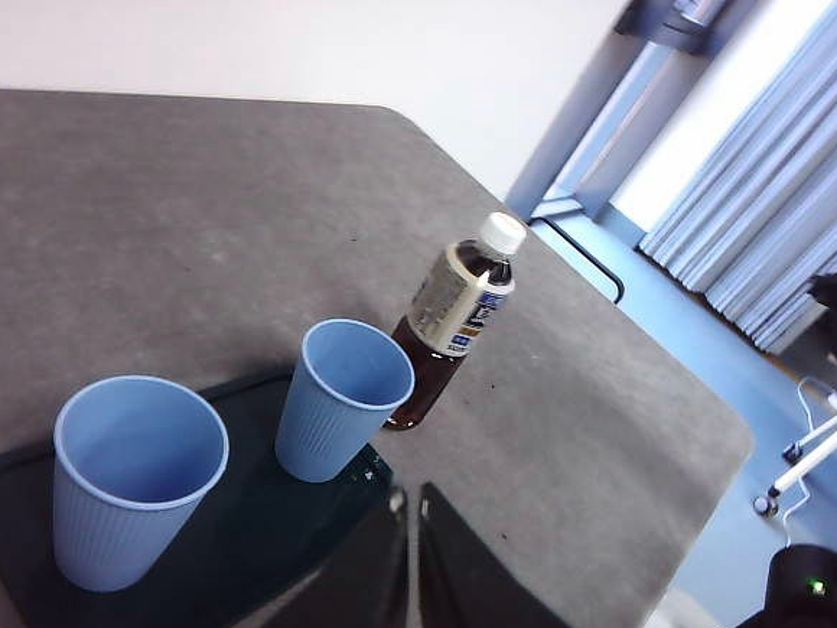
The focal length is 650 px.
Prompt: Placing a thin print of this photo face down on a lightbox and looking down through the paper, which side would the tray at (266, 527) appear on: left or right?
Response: right

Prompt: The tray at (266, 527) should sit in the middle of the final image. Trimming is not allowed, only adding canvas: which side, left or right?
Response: left

